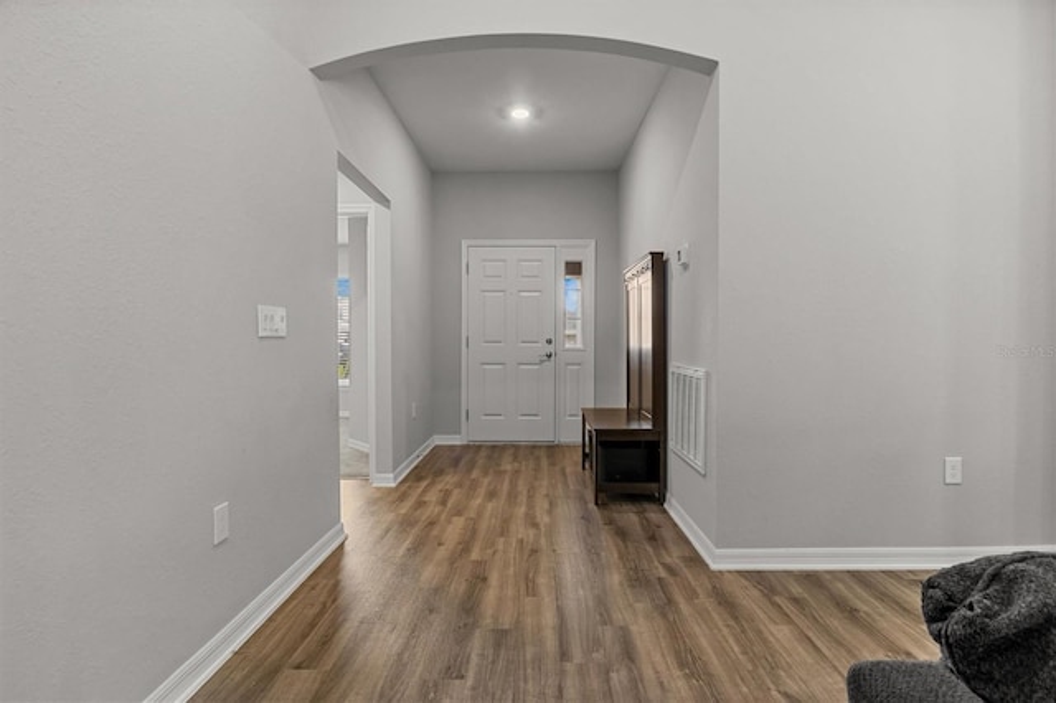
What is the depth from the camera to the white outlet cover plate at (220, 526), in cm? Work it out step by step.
Edge pixels: (220, 503), (220, 544)
Physical size across the line of sight ≈ 13.3 cm
Apparent size = 544 − 503 = 41 px
Focal length ≈ 590 px
Distance = focal length × physical size / apparent size = 590 × 13.3 / 41 = 191.4 cm
